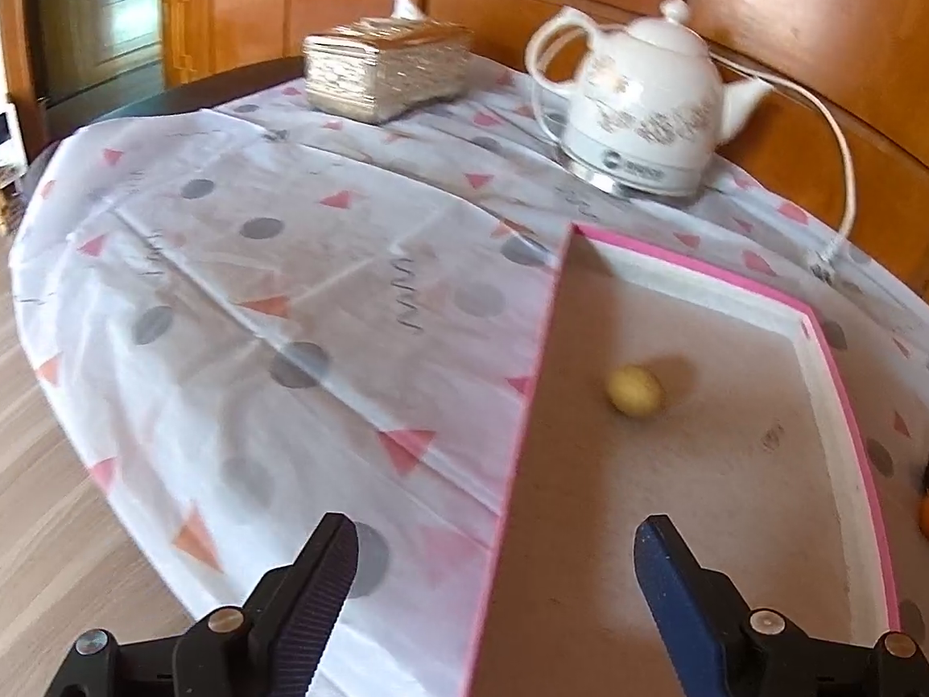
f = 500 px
Question: If a report wrongly lists one of the gold tissue box at (370,70) or the small yellow fruit at (634,389) as the larger, which one does it list?
[A] the gold tissue box
[B] the small yellow fruit
Answer: [B]

Question: Splitting the photo down the middle, which half would be wrong to throw away if the white ceramic kettle is needed, left or right?
[A] right
[B] left
Answer: [A]

Question: To describe the small yellow fruit at (634,389) compared to the gold tissue box at (370,70) in real life, which word is inaccurate, bigger or smaller?
[A] smaller
[B] bigger
Answer: [B]

Question: Suppose a sheet of paper hides the photo's right half. Would most of the white ceramic kettle be hidden?
[A] no
[B] yes
Answer: [B]

Question: If the pink-rimmed shallow tray at (750,459) were pushed directly toward the centre of the photo, which way would it move in the image, left or right?
[A] left
[B] right
Answer: [A]

